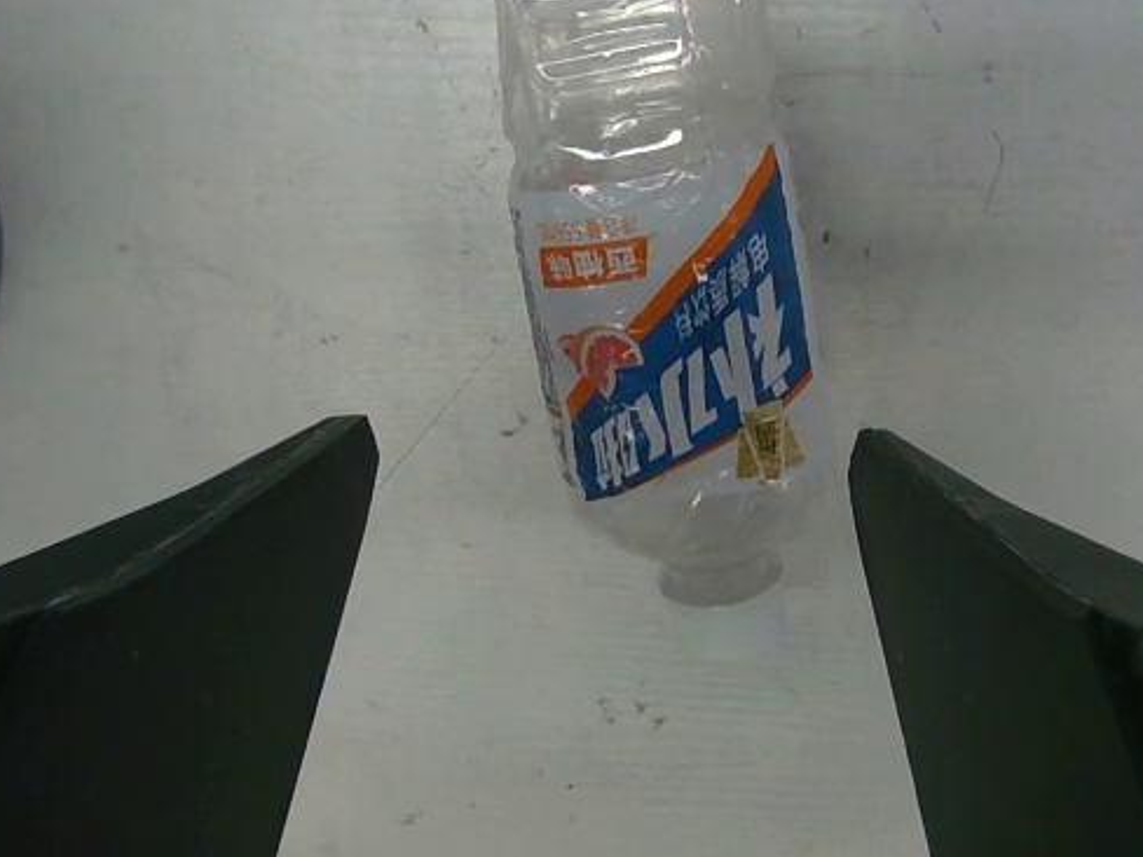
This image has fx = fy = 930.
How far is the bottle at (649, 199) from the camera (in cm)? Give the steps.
True size ≈ 5.8 cm
Opposite edges: (515, 222), (790, 176)
Size in pixels = sqrt((790 - 515)^2 + (222 - 176)^2) = 279 px
Distance from the camera = focal length * true size / size in pixels = 930 * 5.8 / 279 = 19.3 cm
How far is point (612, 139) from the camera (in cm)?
18.0
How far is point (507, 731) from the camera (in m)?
0.304
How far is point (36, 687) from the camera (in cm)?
6.9
